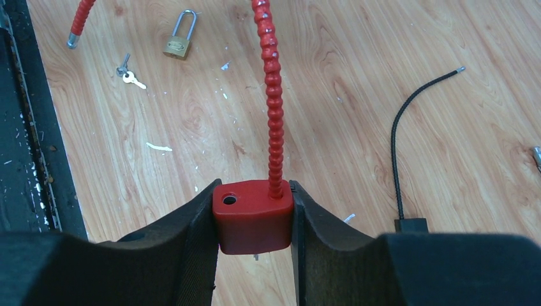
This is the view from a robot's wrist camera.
z offset the brass padlock at column 178, row 39 from the socket at column 228, row 199 (m) = 0.246
the surface at column 467, row 174 distance from viewpoint (m) = 0.352
sensor-to-surface at column 434, row 13 distance (m) = 0.400
camera range to the surface at column 195, row 60 (m) = 0.372
